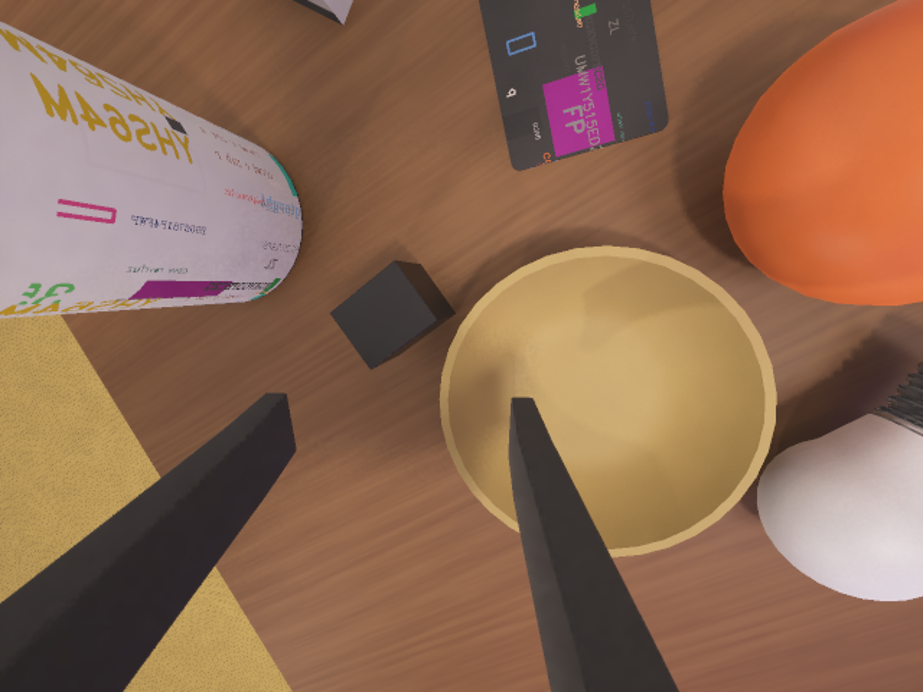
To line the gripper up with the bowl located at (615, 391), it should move 0.08 m to the right and 0.00 m up.
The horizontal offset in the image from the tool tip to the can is 0.06 m to the left.
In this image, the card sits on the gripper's right.
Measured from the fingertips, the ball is 0.13 m away.
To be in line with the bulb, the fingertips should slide 0.13 m to the right.
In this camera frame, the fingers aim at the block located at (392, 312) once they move up.
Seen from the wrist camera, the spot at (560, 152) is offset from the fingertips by 0.05 m to the right.
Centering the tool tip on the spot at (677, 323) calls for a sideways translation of 0.09 m to the right.
